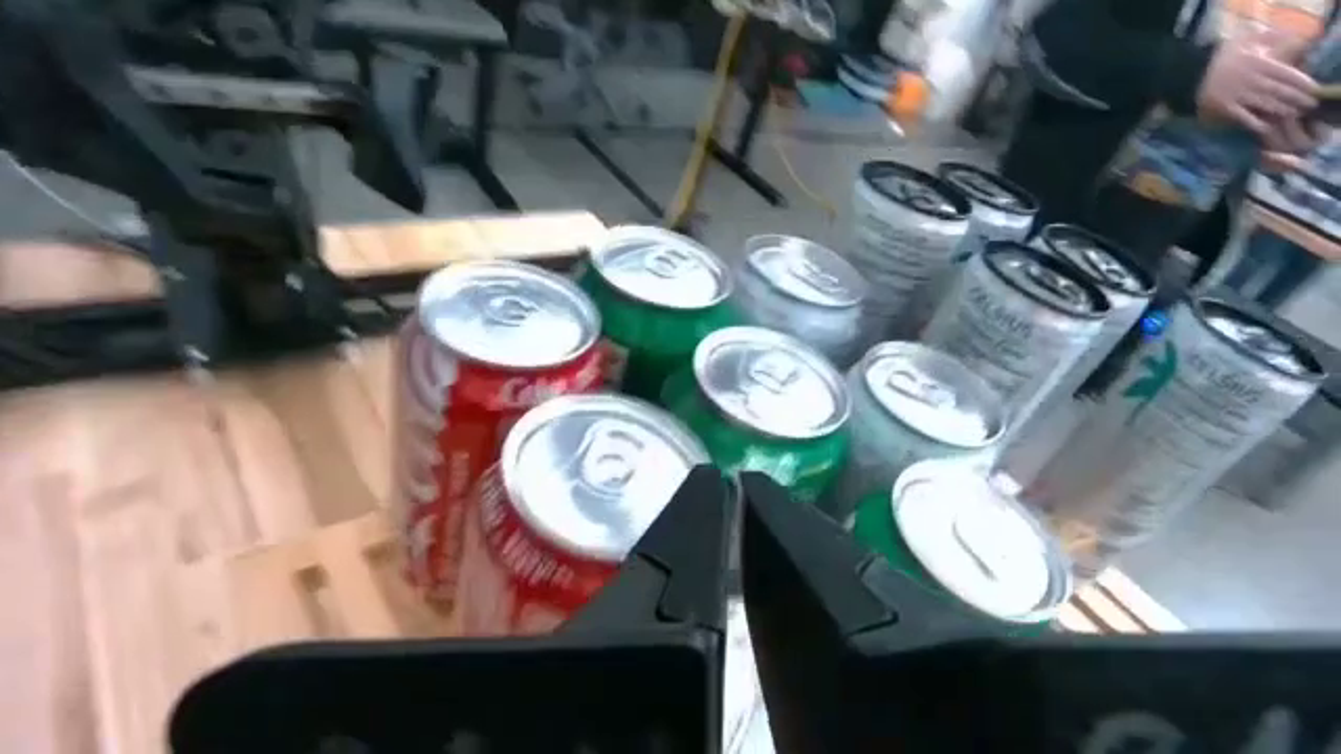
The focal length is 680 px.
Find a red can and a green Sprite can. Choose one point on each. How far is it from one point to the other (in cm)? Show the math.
Red can: at (499, 352), depth: about 19.1 cm
Green Sprite can: at (952, 533), depth: about 18.9 cm
Offset in the image plane: about 13.6 cm
Depth offset = 19.1 - 18.9 = 0.2 cm
Straight-line distance = sqrt(offset in the image plane^2 + depth offset^2) = sqrt(13.6^2 + 0.2^2) = 13.6 cm
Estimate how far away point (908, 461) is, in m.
0.223
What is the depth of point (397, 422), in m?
0.213
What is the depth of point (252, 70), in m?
0.287
